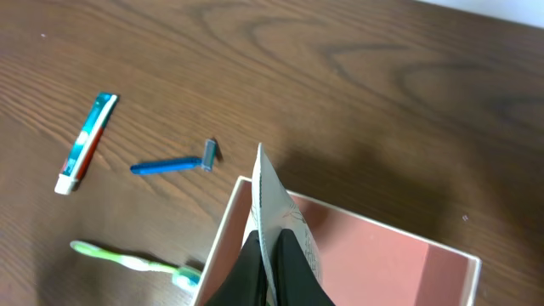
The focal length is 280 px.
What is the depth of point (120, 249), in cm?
34.0
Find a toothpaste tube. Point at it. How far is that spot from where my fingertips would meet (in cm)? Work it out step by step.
Where the fingertips would meet: pixel (268, 253), depth ≈ 9.5 cm
Toothpaste tube: pixel (78, 160), depth ≈ 35.4 cm
Ahead = object depth - fingertip depth = 35.4 - 9.5 = 25.9 cm
Right of the fingertips ≈ -24.7 cm
Down from the fingertips ≈ -2.4 cm
Straight-line distance = √(ahead² + right² + down²) = √(25.9² + (-24.7)² + (-2.4)²) = 35.9 cm
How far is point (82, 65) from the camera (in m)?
0.41
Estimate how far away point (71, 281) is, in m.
0.34
